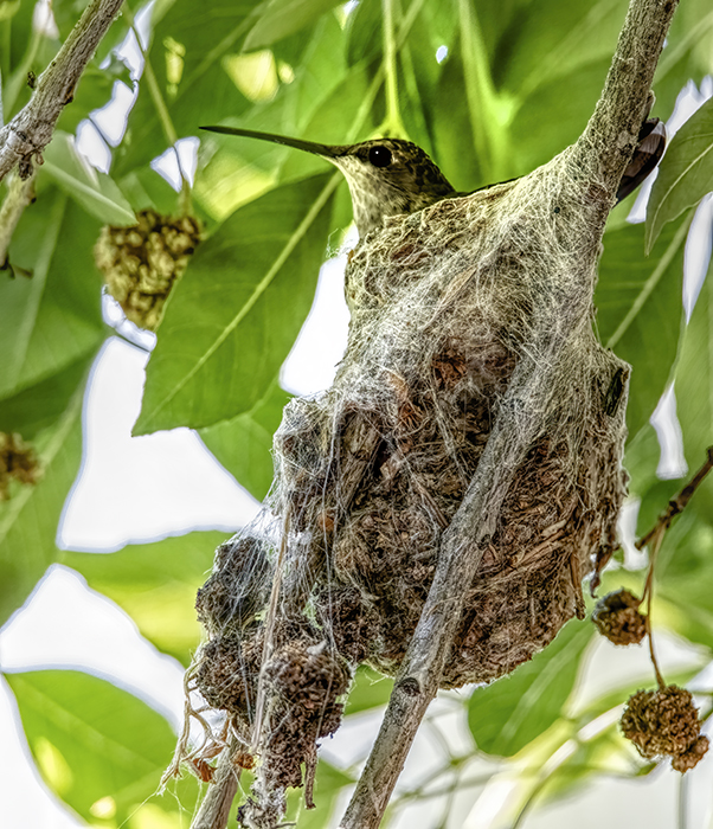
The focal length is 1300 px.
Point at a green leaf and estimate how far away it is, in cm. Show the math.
Location: (239, 308)
Edge pixels: (142, 434), (320, 175)
Size in pixels = √((320 - 142)² + (434 - 175)²) = 314 px
Real size ≈ 5.9 cm
Distance from the camera = focal length × real size / size in pixels = 1300 × 5.9 / 314 = 24.4 cm
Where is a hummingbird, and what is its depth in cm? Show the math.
Location: (417, 175)
Edge pixels: (207, 129), (655, 165)
Size in pixels = √((655 - 207)² + (165 - 129)²) = 449 px
Real size ≈ 8.3 cm
Distance from the camera = focal length × real size / size in pixels = 1300 × 8.3 / 449 = 24.0 cm
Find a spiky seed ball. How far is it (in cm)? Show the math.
Location: (146, 262)
Edge pixels: (122, 308), (169, 216)
Size in pixels = √((169 - 122)² + (308 - 216)²) = 103 px
Real size ≈ 2.0 cm
Distance from the camera = focal length × real size / size in pixels = 1300 × 2.0 / 103 = 25.2 cm
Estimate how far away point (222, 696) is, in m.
0.19
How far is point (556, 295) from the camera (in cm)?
20.4
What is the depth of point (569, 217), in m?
0.20
